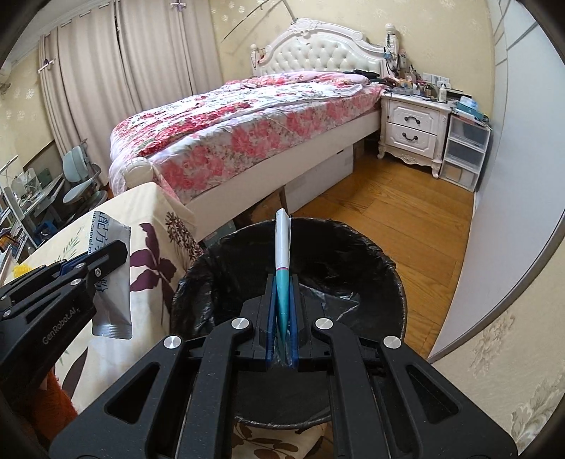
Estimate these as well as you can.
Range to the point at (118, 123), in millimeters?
1889

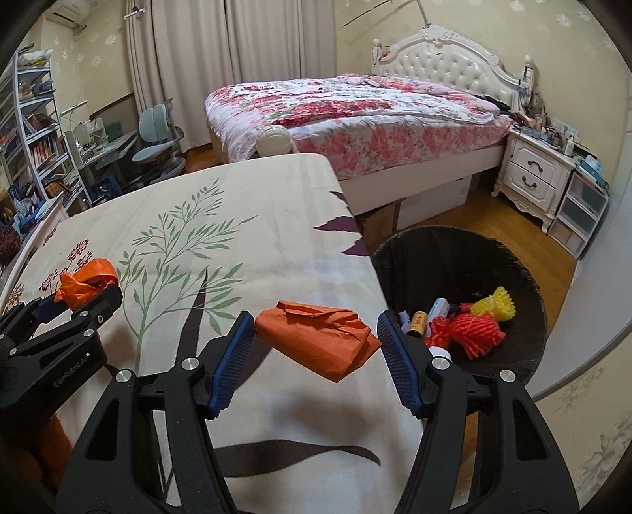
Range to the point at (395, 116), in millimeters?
753

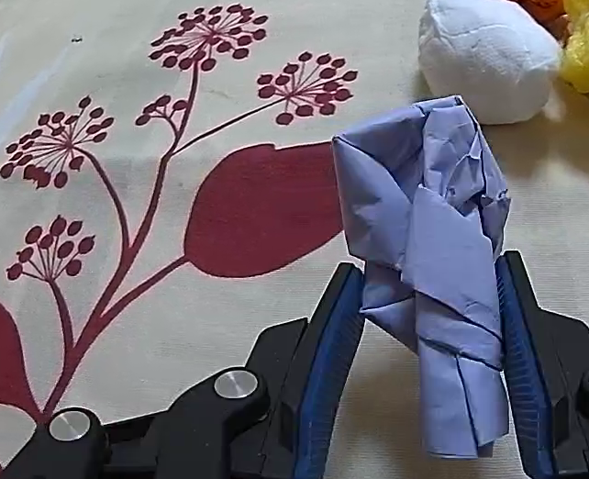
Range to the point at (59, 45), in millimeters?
272

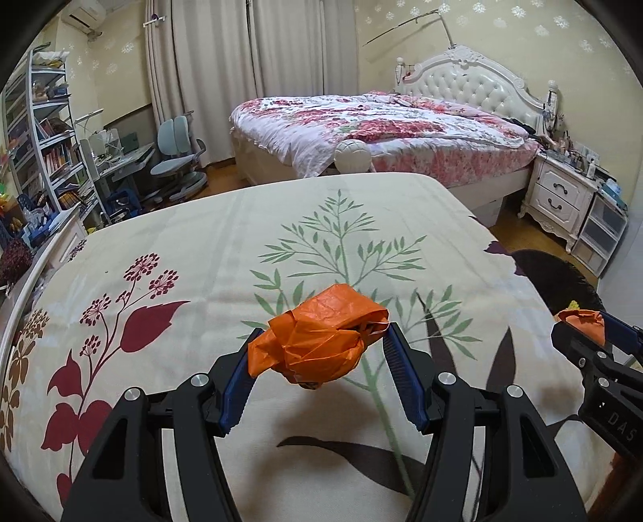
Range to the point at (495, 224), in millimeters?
1362

